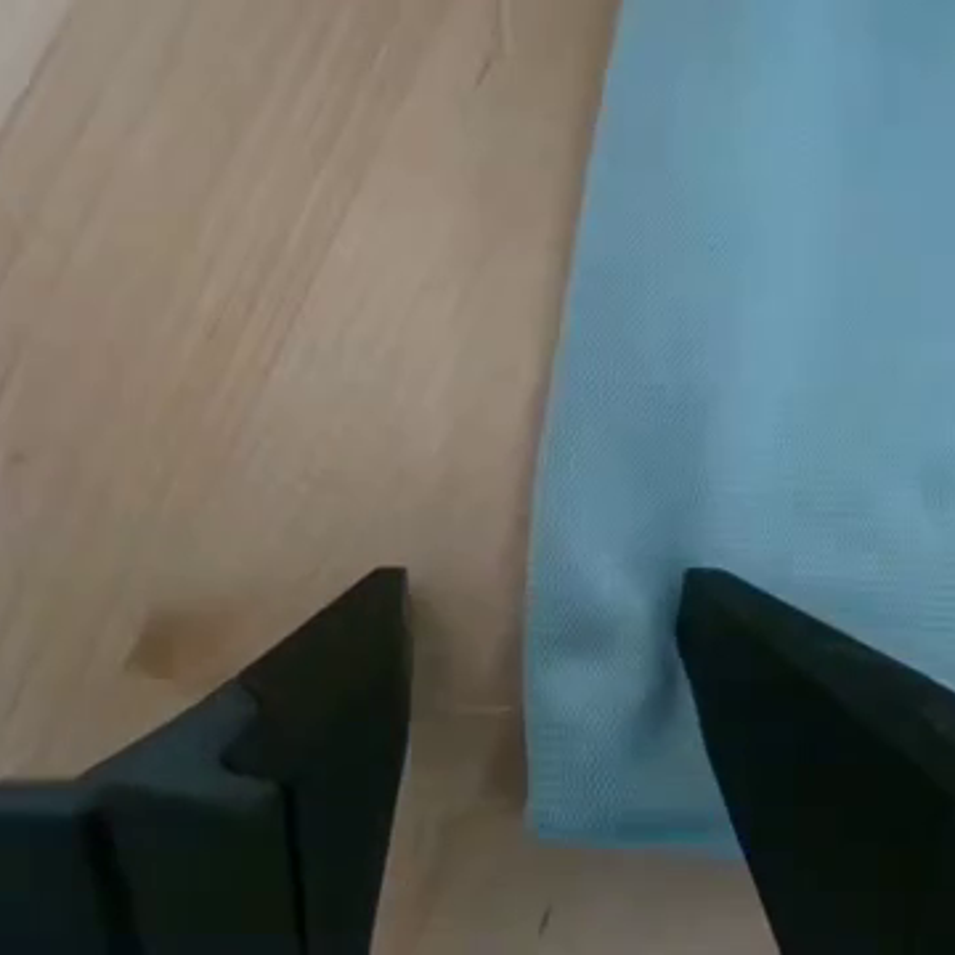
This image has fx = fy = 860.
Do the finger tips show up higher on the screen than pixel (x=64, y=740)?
yes
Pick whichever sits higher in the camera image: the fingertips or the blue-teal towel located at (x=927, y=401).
the blue-teal towel located at (x=927, y=401)
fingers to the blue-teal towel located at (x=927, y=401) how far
roughly 5.8 centimeters
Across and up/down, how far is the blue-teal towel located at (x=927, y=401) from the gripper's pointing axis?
5.0 centimeters right; 2.7 centimeters up
